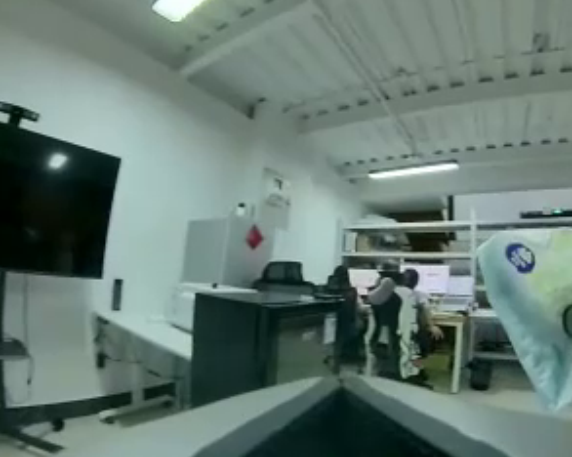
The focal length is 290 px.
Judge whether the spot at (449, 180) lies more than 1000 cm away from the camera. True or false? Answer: false
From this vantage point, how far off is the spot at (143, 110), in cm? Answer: 357.9 cm
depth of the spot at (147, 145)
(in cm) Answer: 363.4 cm
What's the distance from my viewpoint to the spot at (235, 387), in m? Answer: 1.293 m
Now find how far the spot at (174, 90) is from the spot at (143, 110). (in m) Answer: 0.614 m
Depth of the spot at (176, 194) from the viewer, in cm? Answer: 395.7 cm
